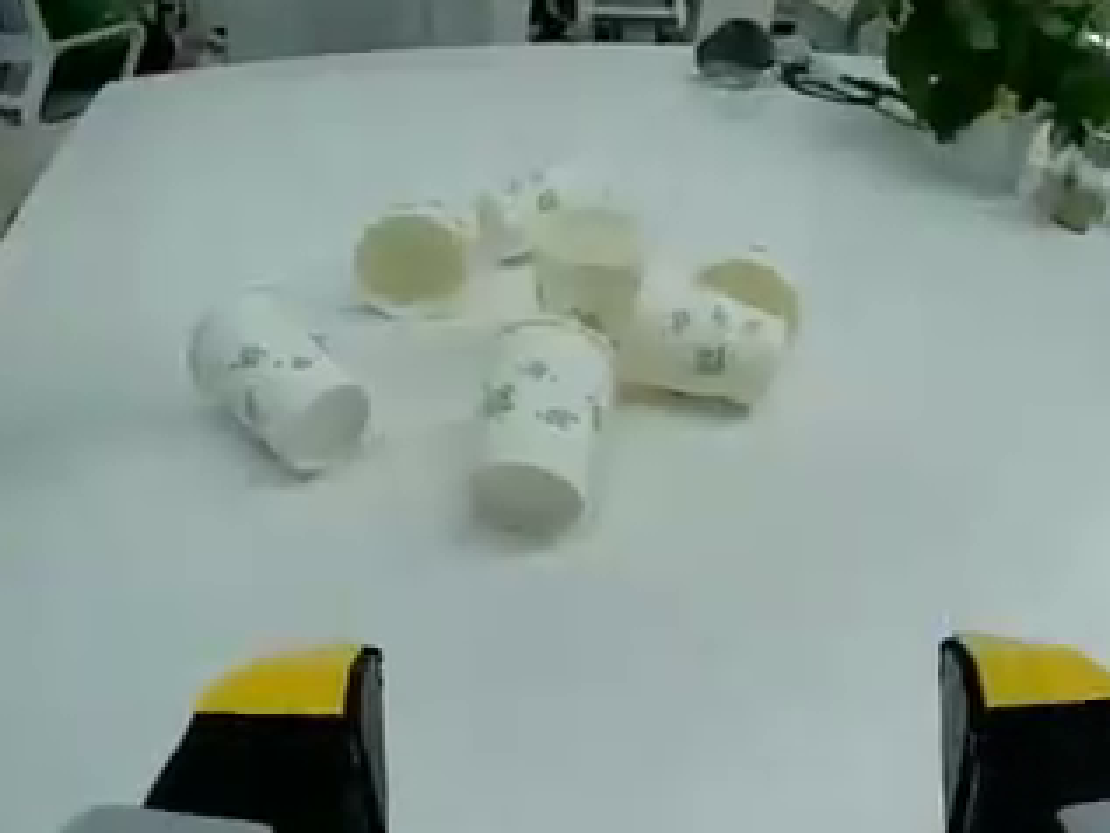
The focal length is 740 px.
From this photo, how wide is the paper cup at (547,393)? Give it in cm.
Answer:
5.1 centimetres.
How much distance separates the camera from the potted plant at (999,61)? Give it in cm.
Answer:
75.4 centimetres.
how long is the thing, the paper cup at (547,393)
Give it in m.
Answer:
0.104 metres.
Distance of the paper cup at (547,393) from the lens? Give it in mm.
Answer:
337 millimetres.
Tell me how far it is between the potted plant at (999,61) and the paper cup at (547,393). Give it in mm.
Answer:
688 millimetres.
